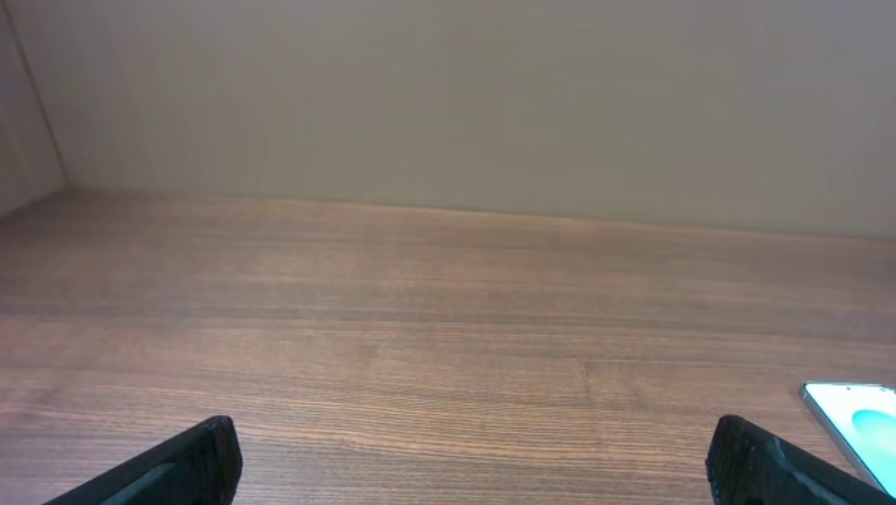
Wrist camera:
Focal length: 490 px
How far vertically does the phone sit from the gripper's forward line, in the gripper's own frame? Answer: down: 17.1 cm
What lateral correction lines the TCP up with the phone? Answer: right: 27.3 cm
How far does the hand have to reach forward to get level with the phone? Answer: 16.1 cm
